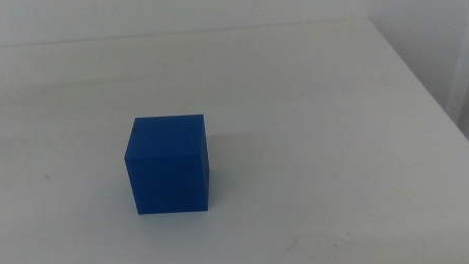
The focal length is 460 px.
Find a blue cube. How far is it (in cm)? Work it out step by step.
Position in the image: (167, 163)
Opposite edges: (164, 117), (169, 212)
Size in the image = √((169 − 164)² + (212 − 117)²) = 95 px
Actual size ≈ 6.9 cm
Distance from the camera = focal length × actual size / size in the image = 460 × 6.9 / 95 = 33.4 cm
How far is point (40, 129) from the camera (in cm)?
43.8
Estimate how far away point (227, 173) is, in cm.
36.8
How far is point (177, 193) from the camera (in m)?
0.323
